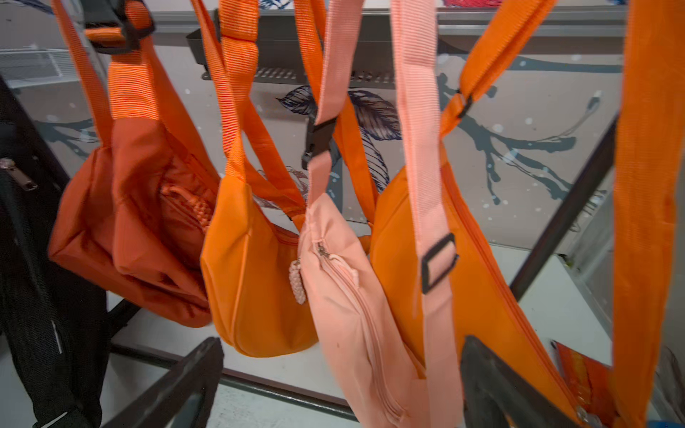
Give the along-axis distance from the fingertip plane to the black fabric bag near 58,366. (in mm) 99
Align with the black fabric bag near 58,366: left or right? left
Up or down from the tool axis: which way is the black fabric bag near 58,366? down
